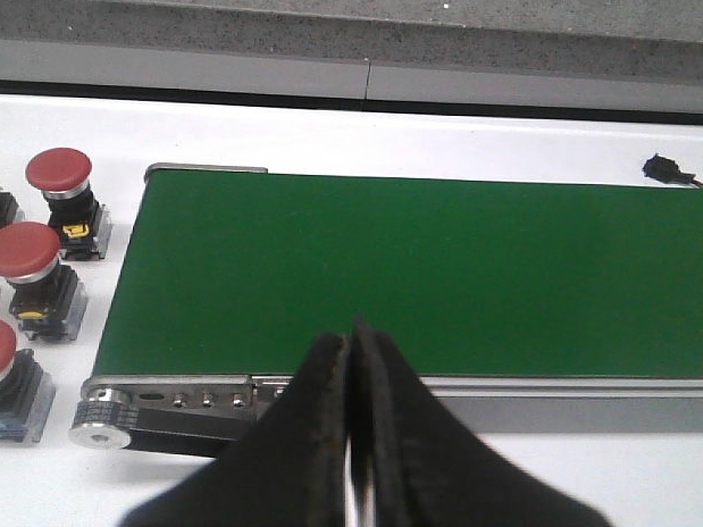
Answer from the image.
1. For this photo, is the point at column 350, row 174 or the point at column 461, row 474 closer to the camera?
The point at column 461, row 474.
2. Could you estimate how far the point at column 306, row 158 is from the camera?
Roughly 489 mm.
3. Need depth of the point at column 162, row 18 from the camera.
Roughly 458 mm.
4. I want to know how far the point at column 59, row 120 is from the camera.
Roughly 489 mm.
